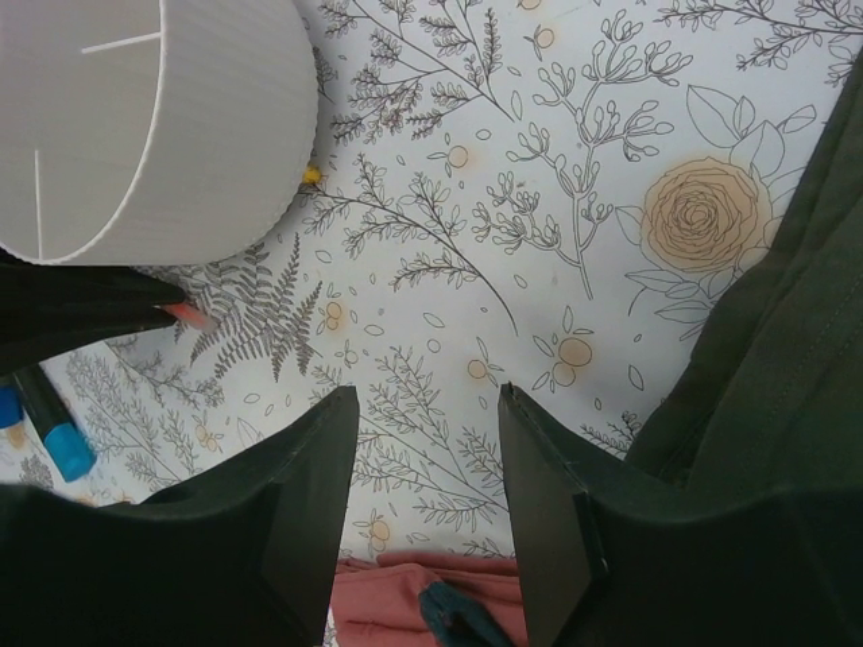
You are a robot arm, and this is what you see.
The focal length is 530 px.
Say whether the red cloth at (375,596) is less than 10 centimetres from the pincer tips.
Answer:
Nope
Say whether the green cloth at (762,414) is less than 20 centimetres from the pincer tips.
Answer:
Yep
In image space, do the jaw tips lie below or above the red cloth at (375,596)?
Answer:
Above
